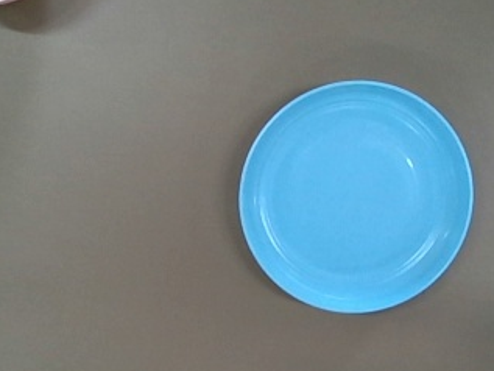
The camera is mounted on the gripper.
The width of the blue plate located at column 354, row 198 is 8.0 inches.
